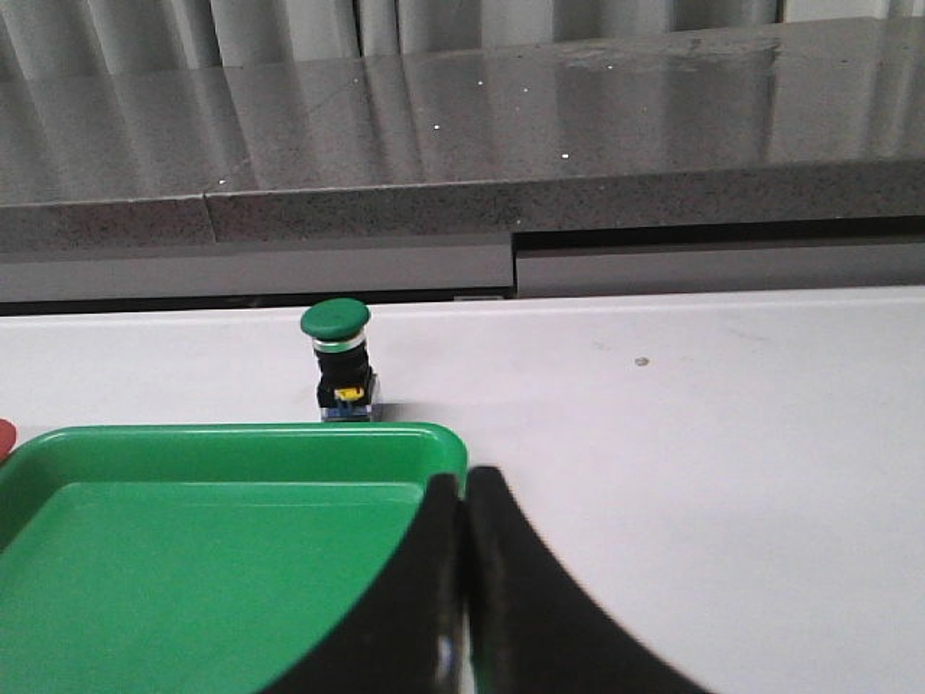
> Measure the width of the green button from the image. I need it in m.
0.036
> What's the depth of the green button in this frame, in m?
0.386
